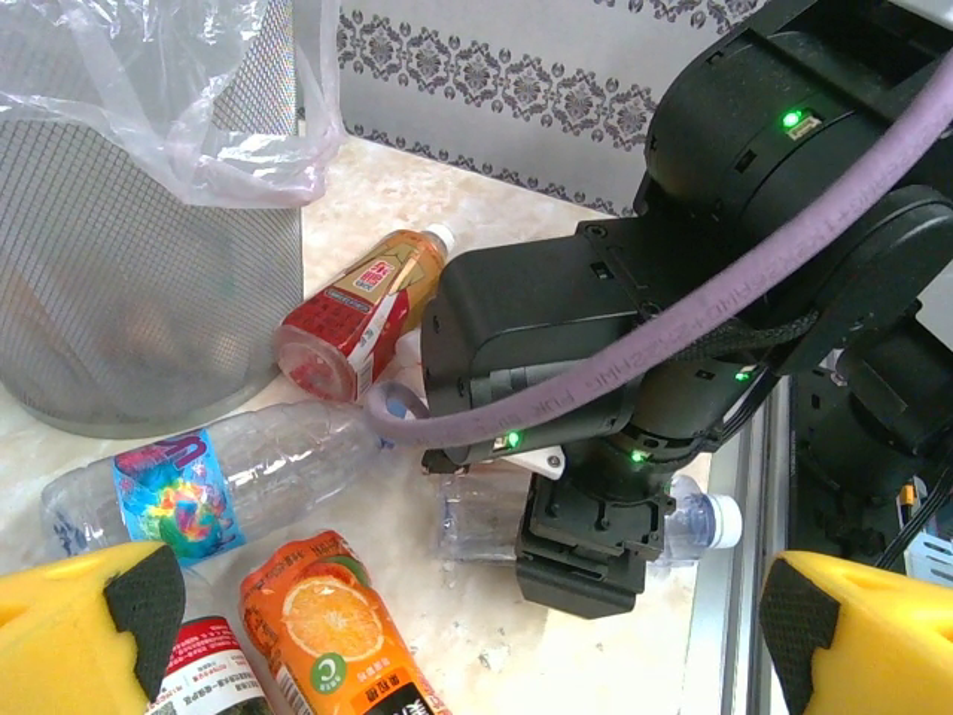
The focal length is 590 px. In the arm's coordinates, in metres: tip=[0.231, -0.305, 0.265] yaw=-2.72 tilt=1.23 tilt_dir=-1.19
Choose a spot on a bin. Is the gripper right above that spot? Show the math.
Bin: at (121, 282)
Where the gripper would land: below the image
Error right in the image ≈ -0.164 m
Error up in the image ≈ 0.187 m
Image right, in the arm's axes = (cos(yaw), sin(yaw)) = (cos(-2.72), sin(-2.72)) = (-0.912, -0.409)
Image up, in the arm's axes = (-sin(yaw), cos(yaw)) = (0.409, -0.912)
Move = error right × image right + error up × image up = -0.164 × (-0.912, -0.409) + 0.187 × (0.409, -0.912) = (0.226, -0.103) m
Goal = tip + move = (0.231, -0.305) + (0.226, -0.103) = (0.457, -0.408) m
Distance to move = √(0.226² + (-0.103)²) = 0.248 m
Lined up (within 0.02 m)? 0.248 ≥ 0.02, so no
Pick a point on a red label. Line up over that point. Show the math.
Red label: at (358, 306)
Where the gripper would land: below the image
Error right in the image ≈ -0.058 m
Error up in the image ≈ 0.263 m
Image right, in the arm's axes = (cos(yaw), sin(yaw)) = (cos(-2.72), sin(-2.72)) = (-0.912, -0.409)
Image up, in the arm's axes = (-sin(yaw), cos(yaw)) = (0.409, -0.912)
Move = error right × image right + error up × image up = -0.058 × (-0.912, -0.409) + 0.263 × (0.409, -0.912) = (0.160, -0.216) m
Goal = tip + move = (0.231, -0.305) + (0.160, -0.216) = (0.391, -0.521) m
Distance to move = √(0.160² + (-0.216)²) = 0.269 m
Lined up before the move (within 0.02 m)? 0.269 ≥ 0.02, so no
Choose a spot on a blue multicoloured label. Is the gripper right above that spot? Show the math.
Blue multicoloured label: at (195, 484)
Where the gripper would land: below the image
Error right in the image ≈ -0.120 m
Error up in the image ≈ 0.118 m
Image right, in the arm's axes = (cos(yaw), sin(yaw)) = (cos(-2.72), sin(-2.72)) = (-0.912, -0.409)
Image up, in the arm's axes = (-sin(yaw), cos(yaw)) = (0.409, -0.912)
Move = error right × image right + error up × image up = -0.120 × (-0.912, -0.409) + 0.118 × (0.409, -0.912) = (0.158, -0.059) m
Goal = tip + move = (0.231, -0.305) + (0.158, -0.059) = (0.389, -0.364) m
Distance to move = √(0.158² + (-0.059)²) = 0.169 m
Lined up (within 0.02 m)? 0.169 ≥ 0.02, so no
